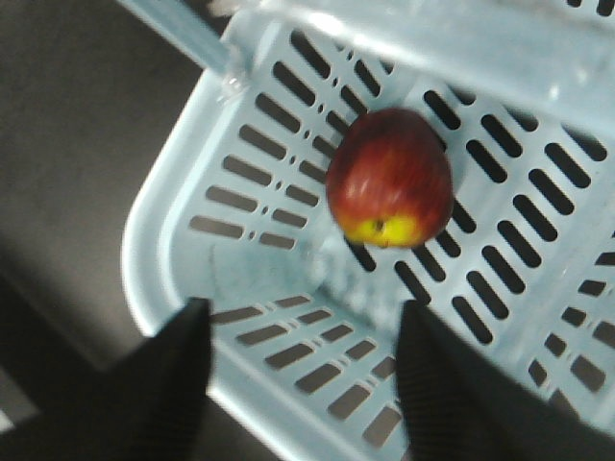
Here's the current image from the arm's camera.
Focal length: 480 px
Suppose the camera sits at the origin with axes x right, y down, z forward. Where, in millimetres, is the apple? (39, -17, 238)
